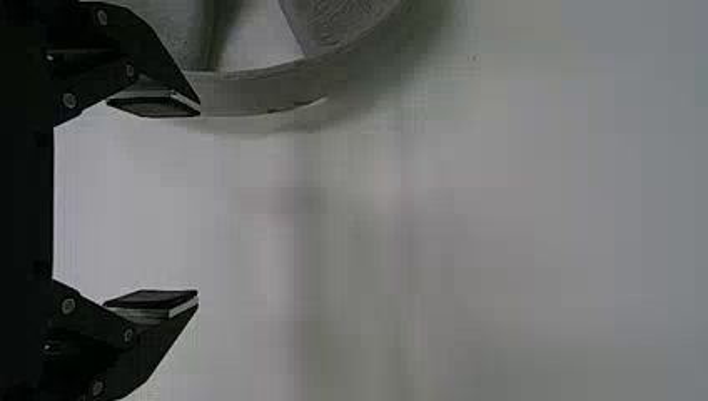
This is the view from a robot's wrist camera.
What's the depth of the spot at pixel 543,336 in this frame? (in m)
0.22
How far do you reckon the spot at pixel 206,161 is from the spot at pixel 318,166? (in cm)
7
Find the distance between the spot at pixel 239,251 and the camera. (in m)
0.23
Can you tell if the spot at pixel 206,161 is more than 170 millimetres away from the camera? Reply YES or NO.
YES
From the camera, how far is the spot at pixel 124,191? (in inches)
9
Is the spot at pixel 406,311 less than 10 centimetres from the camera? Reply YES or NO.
NO
